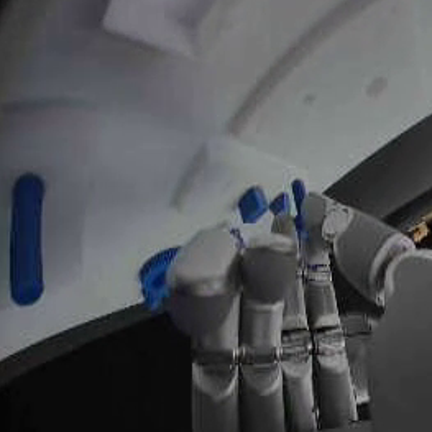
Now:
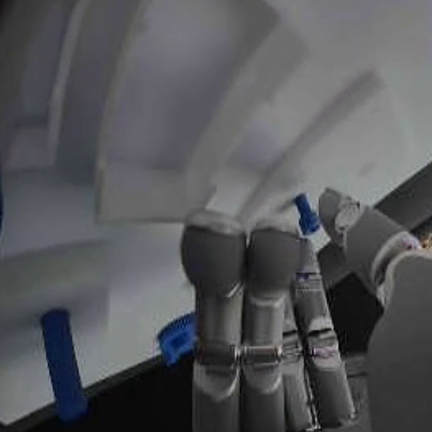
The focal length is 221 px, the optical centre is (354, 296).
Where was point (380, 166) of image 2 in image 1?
[390, 93]
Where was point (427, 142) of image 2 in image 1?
out of view
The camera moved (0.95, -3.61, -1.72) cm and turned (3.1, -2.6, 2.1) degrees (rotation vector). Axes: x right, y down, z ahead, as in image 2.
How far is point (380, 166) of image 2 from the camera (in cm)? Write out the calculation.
Match in image 1: (390, 93)
Lens distortion: too large to triangulate
Estimated depth ≈ 16.6 cm
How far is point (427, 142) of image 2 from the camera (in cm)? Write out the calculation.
Match in image 1: out of view, so can't triangulate
Estimated depth ≈ 17.0 cm
